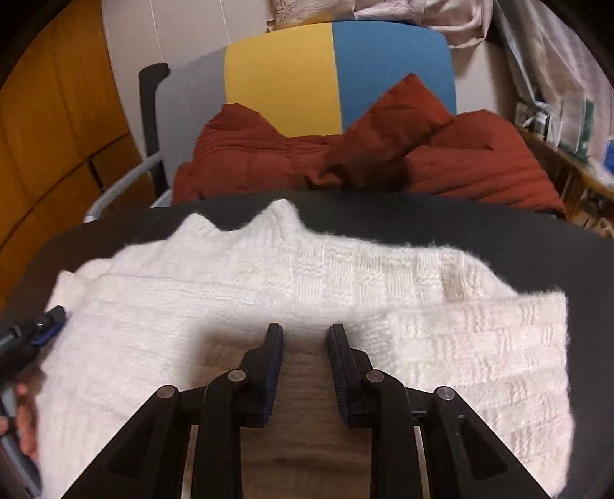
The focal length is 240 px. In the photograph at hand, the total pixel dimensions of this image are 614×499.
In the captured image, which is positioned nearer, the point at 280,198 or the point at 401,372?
the point at 401,372

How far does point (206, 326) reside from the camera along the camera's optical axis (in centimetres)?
12.9

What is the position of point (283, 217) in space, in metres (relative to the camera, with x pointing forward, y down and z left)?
(0.176, -0.038, 0.017)

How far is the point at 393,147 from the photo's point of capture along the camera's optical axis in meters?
0.212

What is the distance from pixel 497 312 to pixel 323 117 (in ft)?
2.318

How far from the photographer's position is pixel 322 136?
25.47 inches

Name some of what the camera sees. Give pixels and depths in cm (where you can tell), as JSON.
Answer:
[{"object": "table", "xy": [537, 250]}, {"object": "rust-red quilted jacket", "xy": [345, 161], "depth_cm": 24.5}]

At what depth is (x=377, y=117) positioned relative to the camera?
202 mm

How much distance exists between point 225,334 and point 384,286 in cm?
9.8

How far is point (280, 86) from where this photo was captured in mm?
574

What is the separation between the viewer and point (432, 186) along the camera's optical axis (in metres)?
0.279

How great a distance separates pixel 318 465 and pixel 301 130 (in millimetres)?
771

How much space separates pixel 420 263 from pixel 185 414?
15.2 cm

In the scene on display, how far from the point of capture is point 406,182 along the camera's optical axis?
29.2 centimetres

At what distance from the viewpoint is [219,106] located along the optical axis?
25.09 inches

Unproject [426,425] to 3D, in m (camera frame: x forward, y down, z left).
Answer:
(0.061, 0.055, -0.042)

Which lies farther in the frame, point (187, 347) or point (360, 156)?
point (360, 156)

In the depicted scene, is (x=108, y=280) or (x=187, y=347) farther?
(x=108, y=280)
